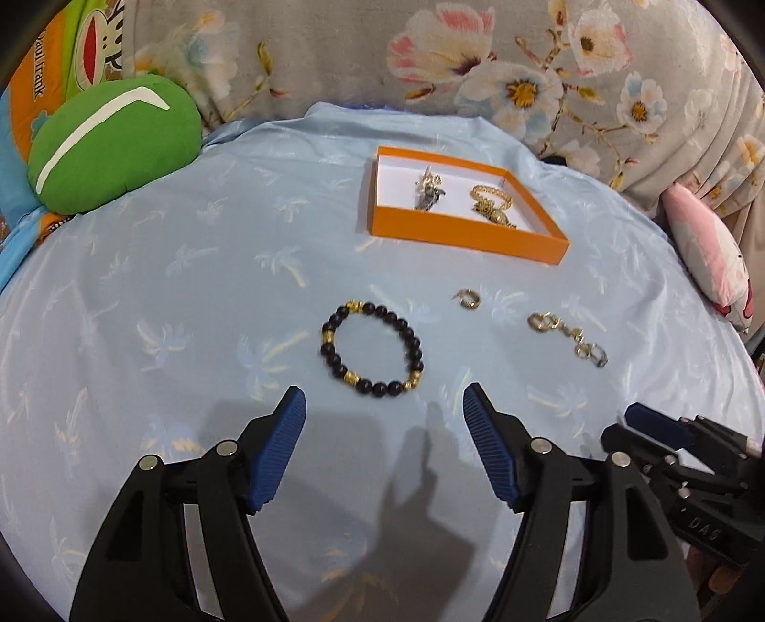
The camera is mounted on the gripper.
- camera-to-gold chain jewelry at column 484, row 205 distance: 32.7 centimeters
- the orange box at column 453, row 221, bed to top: 3.0 centimeters
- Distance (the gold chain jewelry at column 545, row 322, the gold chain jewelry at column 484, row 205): 17.9 centimeters
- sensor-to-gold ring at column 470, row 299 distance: 21.7 centimeters
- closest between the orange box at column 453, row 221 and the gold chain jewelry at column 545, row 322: the gold chain jewelry
